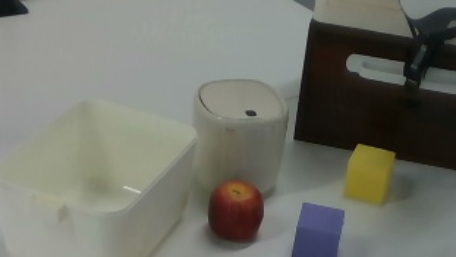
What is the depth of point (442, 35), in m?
1.21
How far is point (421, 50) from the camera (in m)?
1.23
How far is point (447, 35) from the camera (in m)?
1.21
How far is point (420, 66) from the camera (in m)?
1.23
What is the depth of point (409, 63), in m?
1.23
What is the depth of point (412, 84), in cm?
131.5
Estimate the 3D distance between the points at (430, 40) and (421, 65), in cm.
3.6
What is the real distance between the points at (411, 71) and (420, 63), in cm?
2.4
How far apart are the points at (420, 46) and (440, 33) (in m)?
0.04
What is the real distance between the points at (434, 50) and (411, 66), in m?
0.05
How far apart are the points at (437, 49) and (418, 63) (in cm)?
4.1
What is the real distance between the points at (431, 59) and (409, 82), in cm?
6.2
